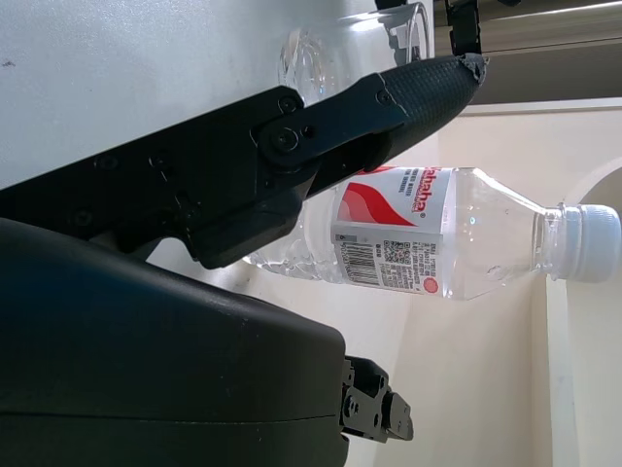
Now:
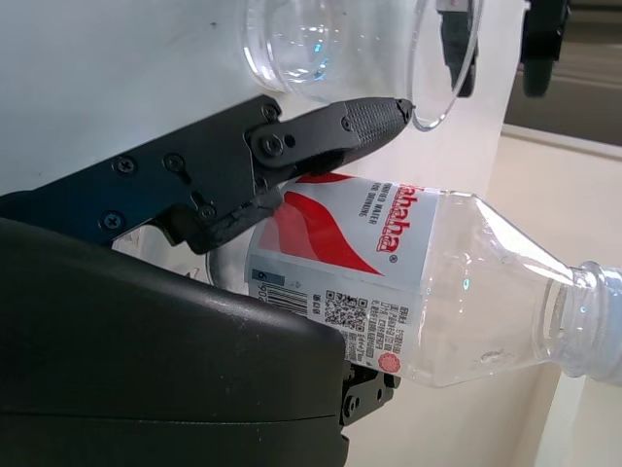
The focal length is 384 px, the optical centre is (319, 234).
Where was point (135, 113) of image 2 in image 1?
hidden
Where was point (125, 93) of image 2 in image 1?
hidden
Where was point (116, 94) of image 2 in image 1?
hidden
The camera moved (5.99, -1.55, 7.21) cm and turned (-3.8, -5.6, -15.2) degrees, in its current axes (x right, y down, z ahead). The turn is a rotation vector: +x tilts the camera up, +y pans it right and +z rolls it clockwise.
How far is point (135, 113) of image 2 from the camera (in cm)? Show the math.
Match in image 1: hidden, so can't triangulate
Depth by eye ≈ 13.9 cm
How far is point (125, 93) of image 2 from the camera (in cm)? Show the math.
Match in image 1: hidden, so can't triangulate
Depth by eye ≈ 13.3 cm
